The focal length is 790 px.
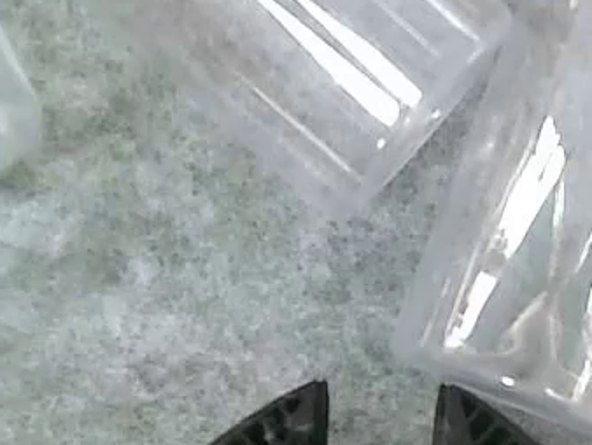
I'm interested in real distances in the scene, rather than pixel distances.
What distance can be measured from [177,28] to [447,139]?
0.051m

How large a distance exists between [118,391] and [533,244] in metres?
0.077

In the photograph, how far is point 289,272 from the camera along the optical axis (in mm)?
141

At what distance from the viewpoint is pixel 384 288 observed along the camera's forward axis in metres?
0.140

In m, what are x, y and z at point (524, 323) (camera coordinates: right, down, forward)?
(0.041, 0.018, 0.138)

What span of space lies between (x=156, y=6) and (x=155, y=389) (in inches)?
2.64

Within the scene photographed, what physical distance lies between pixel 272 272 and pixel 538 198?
0.050 m

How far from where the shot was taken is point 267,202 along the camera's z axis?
143 millimetres

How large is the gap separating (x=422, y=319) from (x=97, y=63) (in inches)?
2.85

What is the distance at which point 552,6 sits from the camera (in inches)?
5.76

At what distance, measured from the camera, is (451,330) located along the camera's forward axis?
0.139 metres

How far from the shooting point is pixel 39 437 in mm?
138

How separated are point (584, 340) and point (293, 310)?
53 millimetres

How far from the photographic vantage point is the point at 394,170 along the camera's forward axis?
0.142m

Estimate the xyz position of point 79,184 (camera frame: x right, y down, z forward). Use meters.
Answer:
(-0.037, -0.006, 0.144)

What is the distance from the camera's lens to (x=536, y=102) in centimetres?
14.5

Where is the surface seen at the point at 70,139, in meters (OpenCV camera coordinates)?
(-0.038, -0.014, 0.145)

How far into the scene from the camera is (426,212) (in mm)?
142
